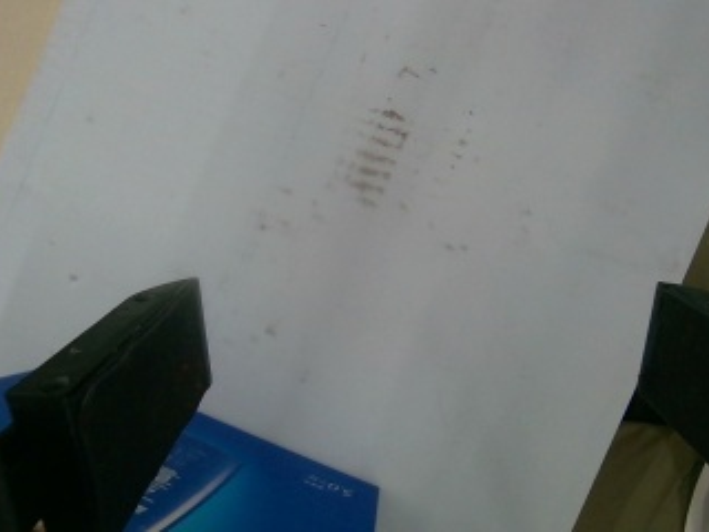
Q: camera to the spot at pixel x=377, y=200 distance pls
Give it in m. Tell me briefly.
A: Estimated at 0.350 m.
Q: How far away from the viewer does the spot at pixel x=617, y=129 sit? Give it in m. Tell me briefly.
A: Depth: 0.338 m.
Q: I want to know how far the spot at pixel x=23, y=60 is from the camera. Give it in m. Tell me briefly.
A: Estimated at 0.373 m.
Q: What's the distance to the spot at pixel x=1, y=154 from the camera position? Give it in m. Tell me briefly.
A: Close to 0.374 m.
